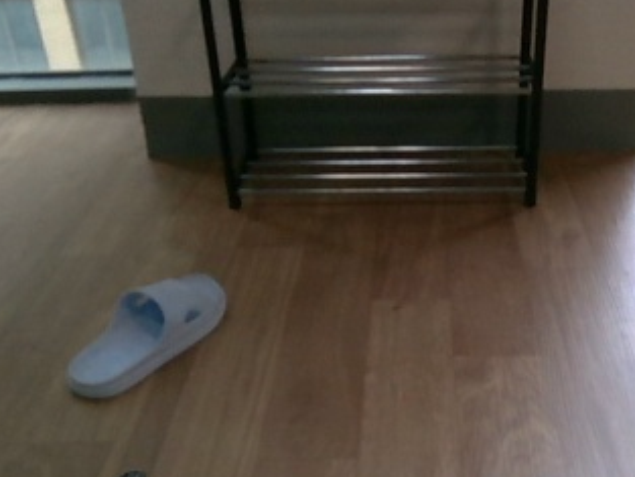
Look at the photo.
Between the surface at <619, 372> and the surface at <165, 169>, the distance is 0.932 metres.
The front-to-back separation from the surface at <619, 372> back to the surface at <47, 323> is 0.194 metres.
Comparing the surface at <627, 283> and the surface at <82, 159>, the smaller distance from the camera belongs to the surface at <627, 283>.
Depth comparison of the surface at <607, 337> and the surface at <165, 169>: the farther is the surface at <165, 169>.
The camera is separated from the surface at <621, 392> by 0.869 metres.
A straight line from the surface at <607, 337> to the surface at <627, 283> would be 0.140 metres long.
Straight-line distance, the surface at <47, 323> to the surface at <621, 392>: 0.728 metres.
